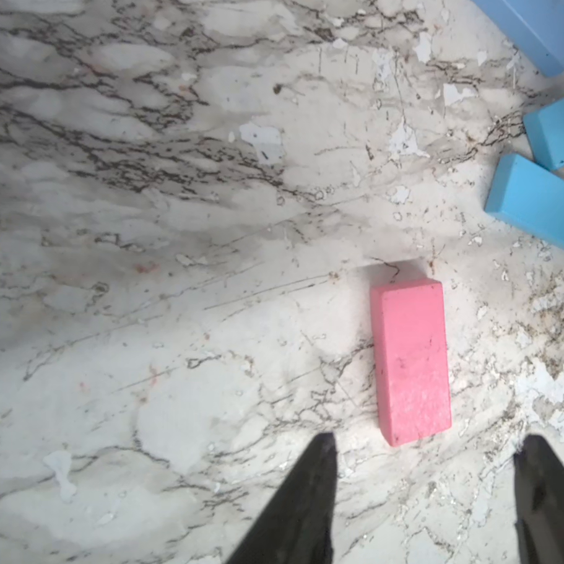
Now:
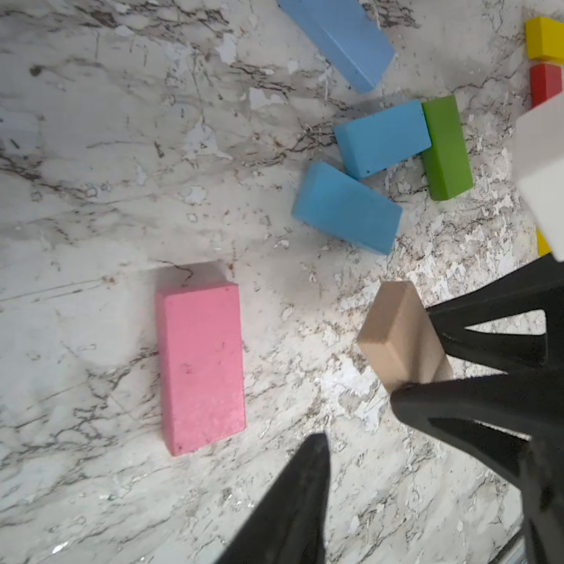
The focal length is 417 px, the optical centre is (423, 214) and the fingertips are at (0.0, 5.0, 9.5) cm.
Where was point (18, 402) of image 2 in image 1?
[272, 381]
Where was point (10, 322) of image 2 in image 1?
[265, 311]
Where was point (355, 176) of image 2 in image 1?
[547, 166]
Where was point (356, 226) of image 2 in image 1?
[549, 220]
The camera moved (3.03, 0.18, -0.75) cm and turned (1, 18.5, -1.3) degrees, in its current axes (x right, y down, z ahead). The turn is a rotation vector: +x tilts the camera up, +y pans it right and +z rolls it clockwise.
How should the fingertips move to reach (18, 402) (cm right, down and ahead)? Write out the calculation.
Same point in image 1: (272, 381)
Lens distortion: small
Corrected for the turn = (272, 381) rotated by (-1, -18.5, 1.3) degrees = (85, 419)
Parallax in x = 85 − 18 = 67 px
Pixels from centre = 85 − 423 = -338 px
Depth = (focal length × move right − pixels from centre × move ahead) ÷ parallax = (417 × 3.03 − (-338) × (-0.75)) ÷ 67 = (1263.51 − 253.5) ÷ 67 = 1010.01 ÷ 67 = 15.1 cm
Right of the camera ≈ -14.8 cm
Down from the camera ≈ 6.4 cm
Offset = (right, down, depth) − fingertips = (-14.8, 6.4, 15.1) − (0.0, 5.0, 9.5) = (-14.8, 1.4, 5.6) cm
Between the fingers? no
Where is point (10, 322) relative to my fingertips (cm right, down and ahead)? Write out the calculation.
Same point in image 1: (265, 311)
Lens distortion: small
Corrected for the turn = (265, 311) rotated by (-1, -18.5, 1.3) degrees = (78, 334)
Parallax in x = 78 − 10 = 68 px
Pixels from centre = 78 − 423 = -345 px
Depth = (focal length × move right − pixels from centre × move ahead) ÷ parallax = (417 × 3.03 − (-345) × (-0.75)) ÷ 68 = (1263.51 − 258.75) ÷ 68 = 1004.76 ÷ 68 = 14.8 cm
Right of the camera ≈ -14.7 cm
Down from the camera ≈ 3.6 cm
Offset = (right, down, depth) − fingertips = (-14.7, 3.6, 14.8) − (0.0, 5.0, 9.5) = (-14.7, -1.4, 5.3) cm
Between the fingers? no
